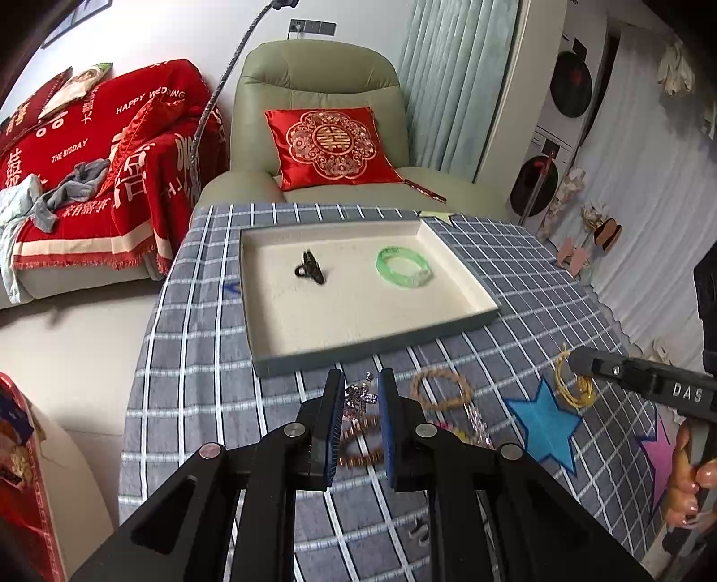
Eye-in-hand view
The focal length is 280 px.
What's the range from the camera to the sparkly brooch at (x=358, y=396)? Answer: 12.7 cm.
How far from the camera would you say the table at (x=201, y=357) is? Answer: 23.8 cm.
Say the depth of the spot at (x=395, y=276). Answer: 34.7 cm.
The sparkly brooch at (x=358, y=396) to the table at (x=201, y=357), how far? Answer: 19.2 cm.
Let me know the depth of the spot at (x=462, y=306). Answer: 35.0 cm.
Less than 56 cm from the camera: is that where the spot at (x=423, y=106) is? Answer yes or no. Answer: No.
